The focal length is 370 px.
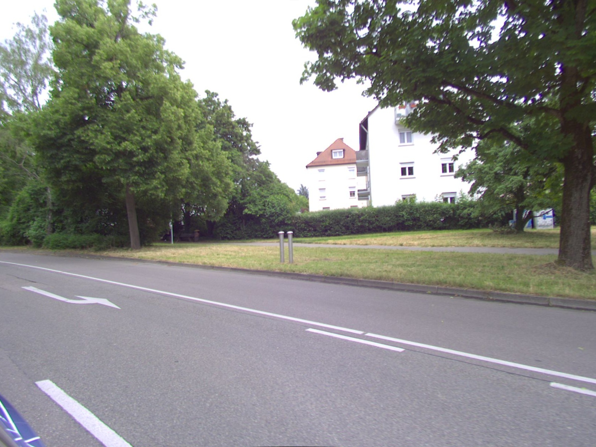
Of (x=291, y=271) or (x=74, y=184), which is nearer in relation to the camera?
(x=291, y=271)

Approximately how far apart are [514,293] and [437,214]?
2216 centimetres

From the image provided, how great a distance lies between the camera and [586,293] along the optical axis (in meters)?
6.68

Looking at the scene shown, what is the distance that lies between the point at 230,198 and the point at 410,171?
17.3 metres

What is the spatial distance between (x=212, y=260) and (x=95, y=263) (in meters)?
6.63

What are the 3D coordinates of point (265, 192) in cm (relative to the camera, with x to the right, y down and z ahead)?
(-279, -266, 3219)

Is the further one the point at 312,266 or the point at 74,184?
the point at 74,184

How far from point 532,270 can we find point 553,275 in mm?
556

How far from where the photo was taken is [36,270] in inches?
589

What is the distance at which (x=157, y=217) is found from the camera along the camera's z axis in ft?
75.6

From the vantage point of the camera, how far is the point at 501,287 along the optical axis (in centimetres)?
749

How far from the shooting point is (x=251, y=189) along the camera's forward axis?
31.9m

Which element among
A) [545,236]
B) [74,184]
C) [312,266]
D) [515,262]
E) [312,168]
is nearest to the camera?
[515,262]

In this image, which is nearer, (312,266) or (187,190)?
(312,266)

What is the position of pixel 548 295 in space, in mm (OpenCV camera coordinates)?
(4594, 1293, 6852)

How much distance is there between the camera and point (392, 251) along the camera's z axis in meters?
17.1

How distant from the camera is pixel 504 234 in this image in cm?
2177

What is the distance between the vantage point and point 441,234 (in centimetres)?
2456

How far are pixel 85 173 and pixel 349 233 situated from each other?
18540 mm

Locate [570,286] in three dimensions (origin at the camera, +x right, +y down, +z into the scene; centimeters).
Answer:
(532, 119, 728)

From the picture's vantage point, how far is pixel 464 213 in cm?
2790

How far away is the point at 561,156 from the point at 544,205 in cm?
1321

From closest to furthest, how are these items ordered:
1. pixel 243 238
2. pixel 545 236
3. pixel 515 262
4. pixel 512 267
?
pixel 512 267 → pixel 515 262 → pixel 545 236 → pixel 243 238
